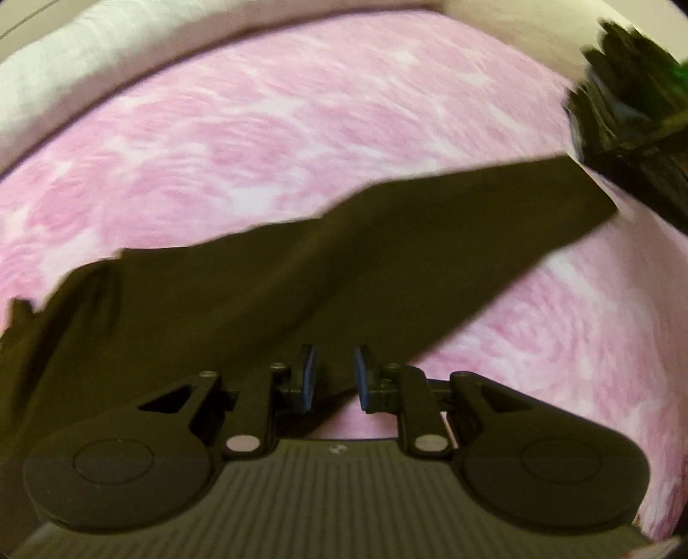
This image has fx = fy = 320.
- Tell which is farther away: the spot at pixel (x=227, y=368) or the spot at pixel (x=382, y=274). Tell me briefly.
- The spot at pixel (x=382, y=274), by depth.
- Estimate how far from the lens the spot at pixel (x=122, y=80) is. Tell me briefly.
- It's 34.0 cm away.
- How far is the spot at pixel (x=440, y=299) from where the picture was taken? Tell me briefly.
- That's 21.4 cm.
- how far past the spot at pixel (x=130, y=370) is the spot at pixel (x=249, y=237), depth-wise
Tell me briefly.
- 6.1 cm, approximately.
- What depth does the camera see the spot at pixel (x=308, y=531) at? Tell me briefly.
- Maybe 3.9 cm.
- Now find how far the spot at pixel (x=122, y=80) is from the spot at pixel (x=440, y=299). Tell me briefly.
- It comes to 54.4 cm.
